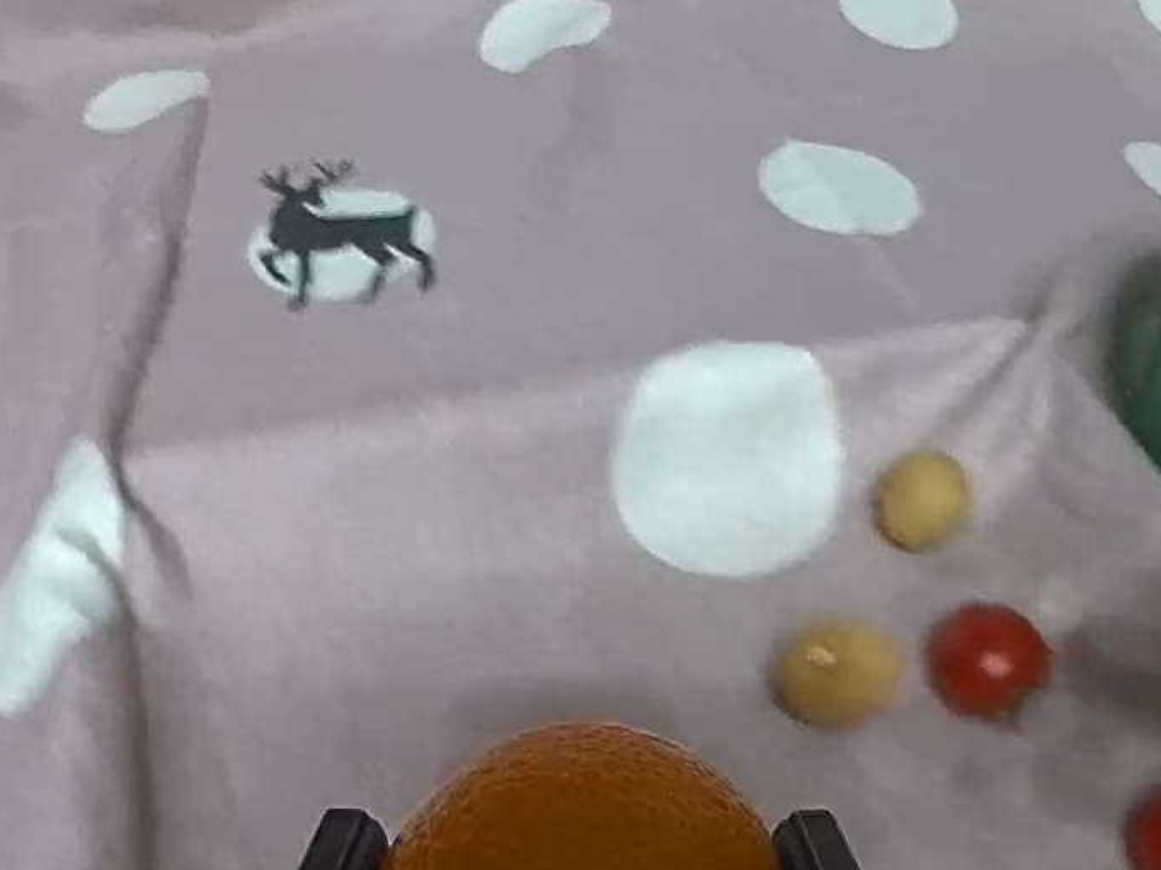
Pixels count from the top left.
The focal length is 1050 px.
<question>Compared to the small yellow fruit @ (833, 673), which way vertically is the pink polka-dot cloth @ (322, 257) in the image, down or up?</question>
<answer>up</answer>
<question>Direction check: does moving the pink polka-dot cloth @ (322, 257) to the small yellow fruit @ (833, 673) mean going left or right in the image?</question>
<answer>right</answer>
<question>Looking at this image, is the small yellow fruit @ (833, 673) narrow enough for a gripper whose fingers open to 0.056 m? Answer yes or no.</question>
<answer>Yes.</answer>
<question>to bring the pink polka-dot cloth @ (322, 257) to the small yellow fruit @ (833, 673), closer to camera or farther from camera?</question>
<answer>closer</answer>
